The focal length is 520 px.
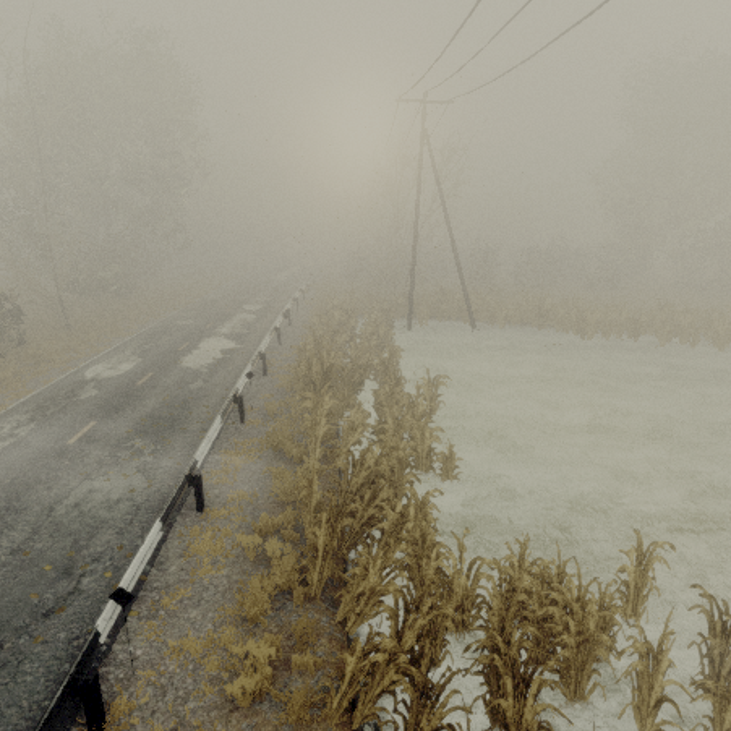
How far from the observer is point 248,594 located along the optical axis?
26.8 ft

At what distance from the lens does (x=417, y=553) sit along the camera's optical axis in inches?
337

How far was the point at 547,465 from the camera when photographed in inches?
574

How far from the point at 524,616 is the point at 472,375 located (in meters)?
14.7

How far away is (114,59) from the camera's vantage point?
111 ft

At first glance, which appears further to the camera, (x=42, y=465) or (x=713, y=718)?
(x=42, y=465)

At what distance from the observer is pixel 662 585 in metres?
9.86

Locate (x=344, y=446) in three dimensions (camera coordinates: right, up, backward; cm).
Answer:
(-57, -212, -1371)

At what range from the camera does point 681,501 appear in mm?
12726

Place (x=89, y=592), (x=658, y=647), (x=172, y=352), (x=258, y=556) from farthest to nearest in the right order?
(x=172, y=352) > (x=258, y=556) > (x=89, y=592) > (x=658, y=647)

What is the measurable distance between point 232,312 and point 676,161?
35000 mm

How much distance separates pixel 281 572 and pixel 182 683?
2.16 m

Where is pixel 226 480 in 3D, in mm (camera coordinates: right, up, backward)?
(-3362, -2753, -12502)

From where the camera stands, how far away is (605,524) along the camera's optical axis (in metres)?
11.8

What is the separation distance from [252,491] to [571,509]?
7.50 m

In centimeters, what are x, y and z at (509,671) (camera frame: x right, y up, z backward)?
(176, -375, -653)

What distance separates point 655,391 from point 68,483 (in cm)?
1975

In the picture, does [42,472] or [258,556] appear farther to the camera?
[42,472]

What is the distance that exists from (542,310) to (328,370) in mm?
17021

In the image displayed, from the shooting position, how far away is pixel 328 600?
8.84m

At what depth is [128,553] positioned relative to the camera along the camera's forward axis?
31.6 feet

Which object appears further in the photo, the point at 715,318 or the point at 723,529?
the point at 715,318

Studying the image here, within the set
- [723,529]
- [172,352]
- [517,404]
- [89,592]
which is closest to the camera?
[89,592]
